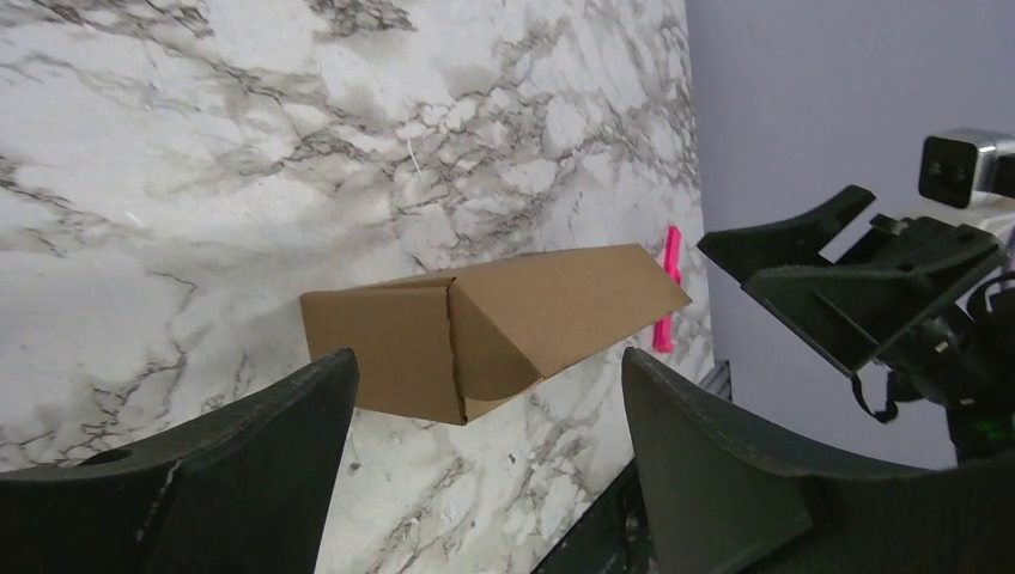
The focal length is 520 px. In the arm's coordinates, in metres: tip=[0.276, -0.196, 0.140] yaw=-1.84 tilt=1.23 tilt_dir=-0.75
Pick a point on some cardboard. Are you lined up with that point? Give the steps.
Cardboard: pixel (460, 334)
Spot straight below the gripper: (265, 357)
Error right in the image ≈ 0.020 m
Error up in the image ≈ 0.009 m
Image right, in the arm's axes = (cos(yaw), sin(yaw)) = (cos(-1.84), sin(-1.84)) = (-0.266, -0.964)
Image up, in the arm's axes = (-sin(yaw), cos(yaw)) = (0.964, -0.266)
Move = error right · image right + error up · image up = 0.020 · (-0.266, -0.964) + 0.009 · (0.964, -0.266) = (0.003, -0.022) m
Target = tip + move = (0.276, -0.196) + (0.003, -0.022) = (0.279, -0.218) m
Length of the move = √(0.003² + (-0.022)²) = 0.022 m
Lined up (within 0.02 m)? 0.022 ≥ 0.02, so no
